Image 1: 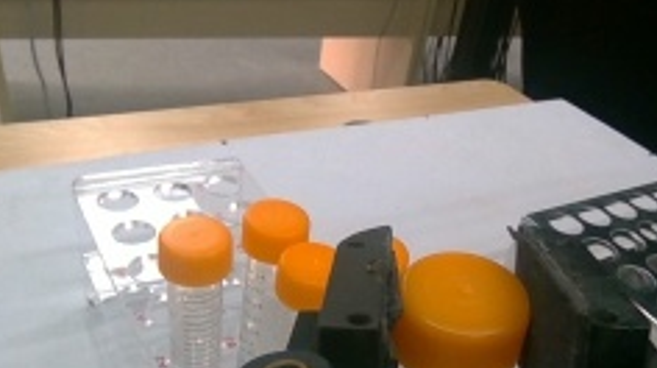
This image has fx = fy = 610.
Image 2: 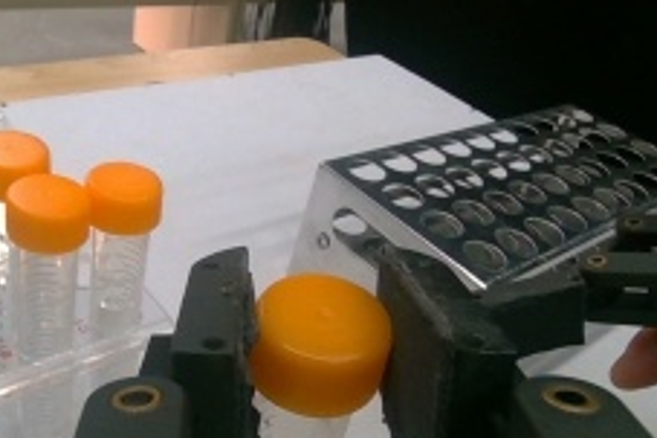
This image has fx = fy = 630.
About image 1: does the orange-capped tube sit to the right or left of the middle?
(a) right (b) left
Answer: a
